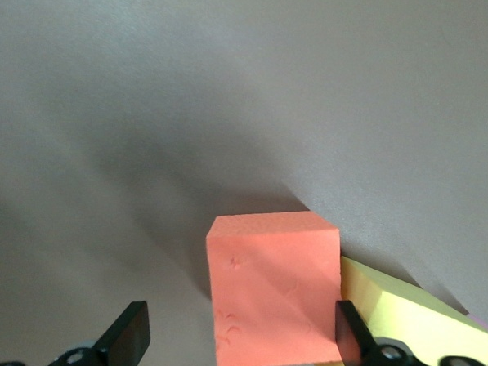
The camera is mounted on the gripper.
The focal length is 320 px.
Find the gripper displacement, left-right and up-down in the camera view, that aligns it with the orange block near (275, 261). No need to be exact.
Right: 0.02 m and up: 0.03 m
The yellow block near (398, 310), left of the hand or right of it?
Right
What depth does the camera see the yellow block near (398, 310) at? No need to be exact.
0.14 m
